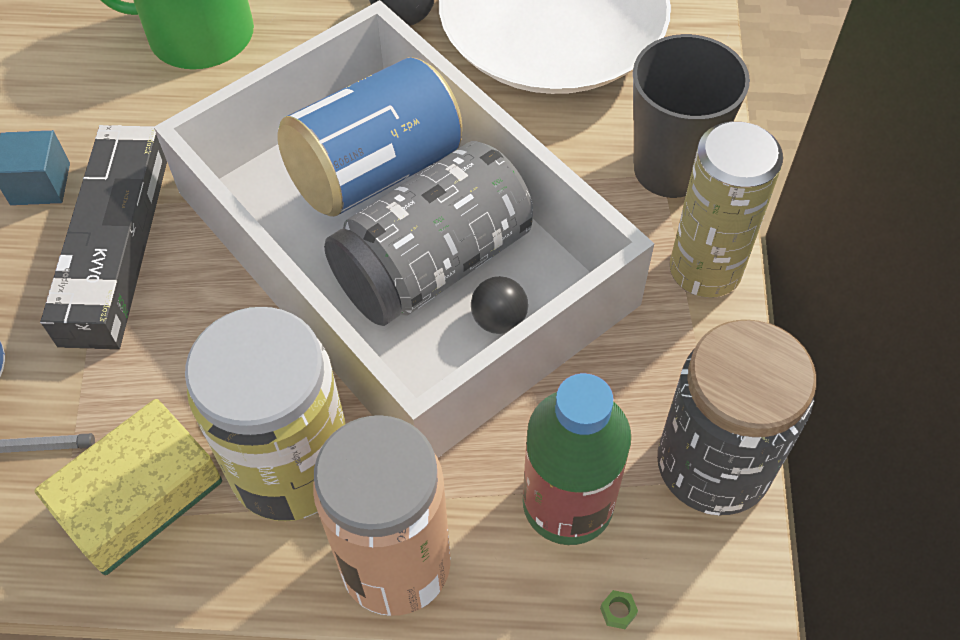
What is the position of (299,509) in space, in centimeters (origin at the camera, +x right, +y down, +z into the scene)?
(-11.2, 11.7, 67.0)

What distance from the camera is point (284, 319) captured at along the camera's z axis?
0.606 m

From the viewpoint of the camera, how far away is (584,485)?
1.962 feet

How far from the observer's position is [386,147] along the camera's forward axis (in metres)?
0.718

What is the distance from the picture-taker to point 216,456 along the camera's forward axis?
2.071 ft

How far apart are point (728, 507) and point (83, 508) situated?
1.294ft

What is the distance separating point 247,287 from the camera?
783 millimetres

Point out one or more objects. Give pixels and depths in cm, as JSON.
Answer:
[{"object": "sponge", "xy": [129, 486], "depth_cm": 66.0}]

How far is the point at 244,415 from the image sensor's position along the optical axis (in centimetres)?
57.4

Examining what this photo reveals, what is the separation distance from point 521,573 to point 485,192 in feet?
0.826

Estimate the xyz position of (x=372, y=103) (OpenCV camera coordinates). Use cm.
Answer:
(-7.1, -14.4, 71.8)

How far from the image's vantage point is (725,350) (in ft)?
1.989

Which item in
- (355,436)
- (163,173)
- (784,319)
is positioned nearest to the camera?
(355,436)

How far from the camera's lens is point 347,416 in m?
0.727

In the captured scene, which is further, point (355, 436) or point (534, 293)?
point (534, 293)

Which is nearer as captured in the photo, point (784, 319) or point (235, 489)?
point (235, 489)

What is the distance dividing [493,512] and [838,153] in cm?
94.9

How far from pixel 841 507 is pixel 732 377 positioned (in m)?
0.849
